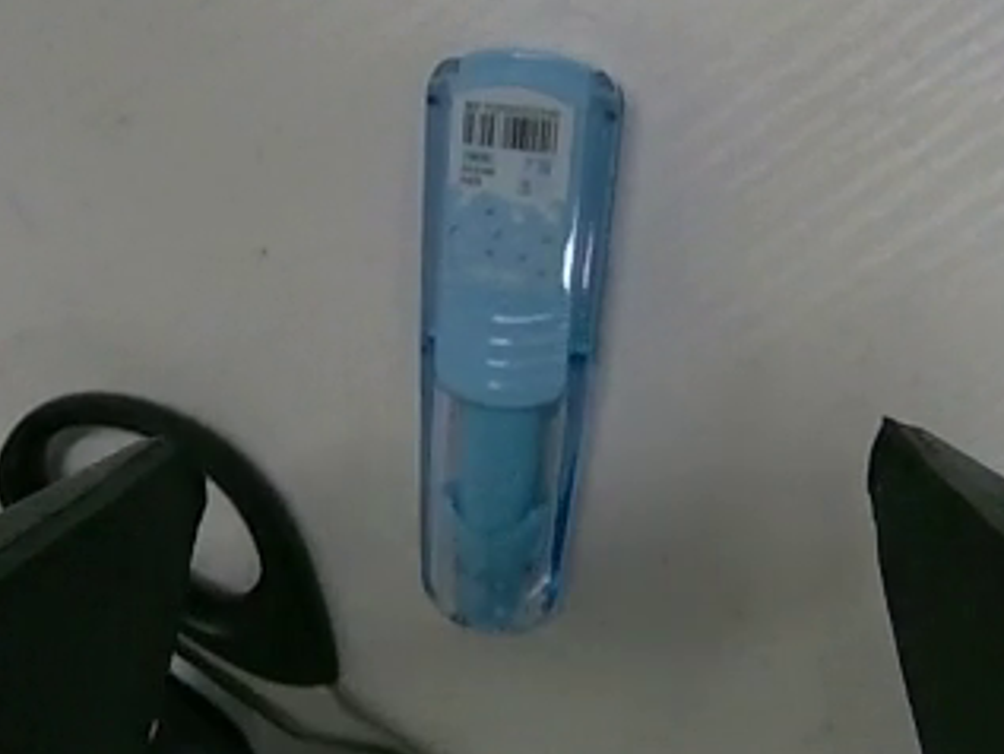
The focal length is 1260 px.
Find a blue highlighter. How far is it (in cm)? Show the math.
Position in the image: (524, 121)
Edge pixels: (496, 632), (528, 53)
Span in the image = sqrt((528 - 496)^2 + (632 - 53)^2) = 580 px
Real span ≈ 8.4 cm
Depth = focal length * real span / span in the image = 1260 * 8.4 / 580 = 18.2 cm
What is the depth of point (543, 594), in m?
0.18
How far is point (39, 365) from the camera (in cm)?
19.7
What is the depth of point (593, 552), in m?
0.19
